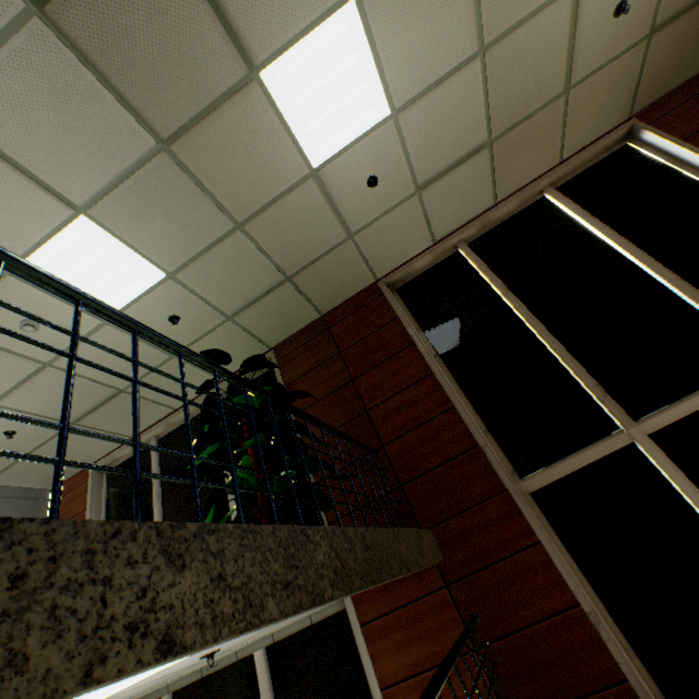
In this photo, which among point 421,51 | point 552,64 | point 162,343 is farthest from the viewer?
point 552,64

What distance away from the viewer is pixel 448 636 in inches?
126

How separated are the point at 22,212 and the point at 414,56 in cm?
381

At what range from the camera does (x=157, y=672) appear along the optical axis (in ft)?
7.08

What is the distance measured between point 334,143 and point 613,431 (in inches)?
160

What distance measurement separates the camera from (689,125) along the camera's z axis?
4.36m

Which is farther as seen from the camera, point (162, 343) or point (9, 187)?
point (9, 187)

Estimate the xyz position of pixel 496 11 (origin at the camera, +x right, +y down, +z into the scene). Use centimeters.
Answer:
(136, -312, 322)

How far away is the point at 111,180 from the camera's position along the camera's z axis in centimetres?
314

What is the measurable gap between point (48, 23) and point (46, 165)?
3.24 ft

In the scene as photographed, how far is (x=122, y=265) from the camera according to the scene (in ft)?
12.3

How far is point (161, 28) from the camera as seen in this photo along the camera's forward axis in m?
2.54

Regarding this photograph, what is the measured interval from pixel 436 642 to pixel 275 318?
418 centimetres

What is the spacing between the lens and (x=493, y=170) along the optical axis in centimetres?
460

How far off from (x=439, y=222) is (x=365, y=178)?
1427mm

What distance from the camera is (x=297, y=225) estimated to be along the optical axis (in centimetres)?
415

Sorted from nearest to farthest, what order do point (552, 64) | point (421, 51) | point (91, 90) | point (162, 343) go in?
point (162, 343) < point (91, 90) < point (421, 51) < point (552, 64)

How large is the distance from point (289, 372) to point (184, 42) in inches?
149

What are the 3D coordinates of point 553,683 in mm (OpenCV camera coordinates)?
(1643, 2691, 2818)

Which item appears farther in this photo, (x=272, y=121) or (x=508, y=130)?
(x=508, y=130)

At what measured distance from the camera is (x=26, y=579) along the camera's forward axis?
0.64m

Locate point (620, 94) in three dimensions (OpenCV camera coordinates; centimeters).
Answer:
(342, -321, 440)

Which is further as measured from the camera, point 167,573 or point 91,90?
point 91,90
